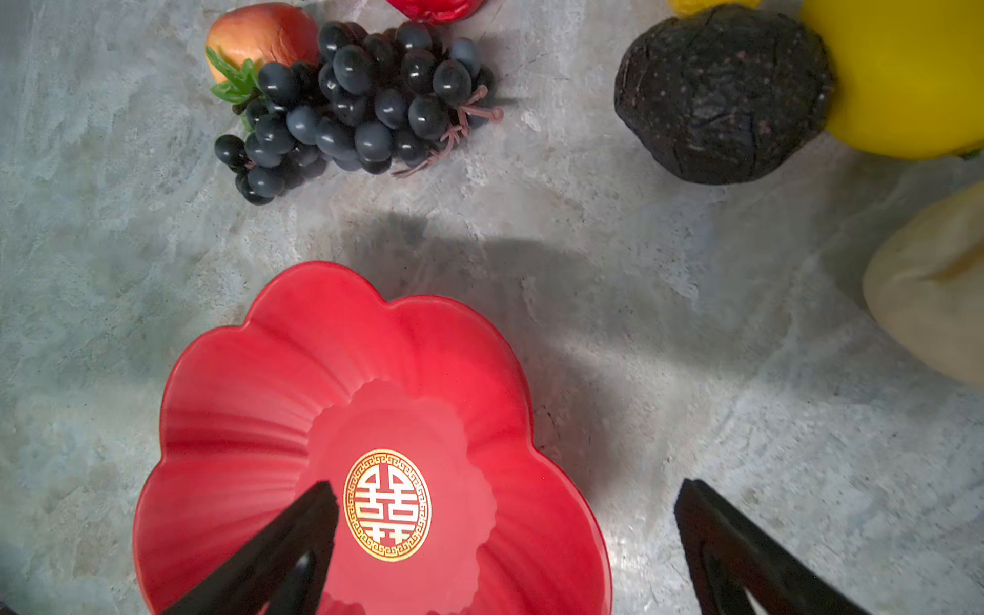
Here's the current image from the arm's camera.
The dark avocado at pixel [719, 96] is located 14.5 cm from the end effector's fingertips.
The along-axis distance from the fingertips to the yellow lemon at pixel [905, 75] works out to 7.1 cm.
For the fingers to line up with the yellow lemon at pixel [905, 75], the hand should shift 13.4 cm right.
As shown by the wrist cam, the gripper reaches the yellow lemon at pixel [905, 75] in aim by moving up.
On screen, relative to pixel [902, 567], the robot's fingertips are higher.
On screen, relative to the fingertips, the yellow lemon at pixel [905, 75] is higher.
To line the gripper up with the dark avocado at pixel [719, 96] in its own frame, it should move 7.8 cm right and 9.4 cm up.
